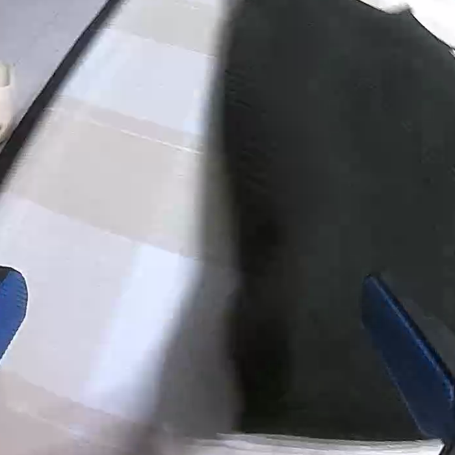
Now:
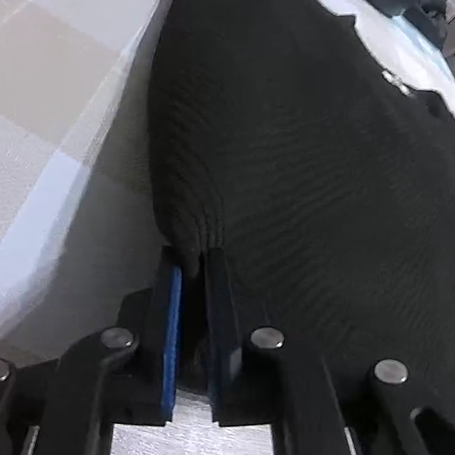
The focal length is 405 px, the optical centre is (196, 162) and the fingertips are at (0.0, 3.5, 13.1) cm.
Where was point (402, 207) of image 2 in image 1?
out of view
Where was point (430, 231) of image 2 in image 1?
out of view
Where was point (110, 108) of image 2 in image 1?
[189, 190]
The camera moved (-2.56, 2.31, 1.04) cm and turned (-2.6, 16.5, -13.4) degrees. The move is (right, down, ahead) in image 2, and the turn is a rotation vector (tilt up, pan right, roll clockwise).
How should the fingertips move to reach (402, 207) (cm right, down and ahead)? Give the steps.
Same point in image 1: out of view, so can't triangulate
Estimated depth ≈ 25.7 cm
Right of the camera ≈ 14.4 cm
Down from the camera ≈ 3.2 cm
Offset = (right, down, depth) - fingertips = (14.4, 3.2, 25.7) - (0.0, 3.5, 13.1) = (14.4, -0.3, 12.6) cm
Between the fingers? no
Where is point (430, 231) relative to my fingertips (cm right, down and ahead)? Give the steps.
Same point in image 1: out of view, so can't triangulate
Estimated depth ≈ 26.2 cm
Right of the camera ≈ 17.4 cm
Down from the camera ≈ 5.2 cm
Offset = (right, down, depth) - fingertips = (17.4, 5.2, 26.2) - (0.0, 3.5, 13.1) = (17.4, 1.7, 13.1) cm
Between the fingers? no
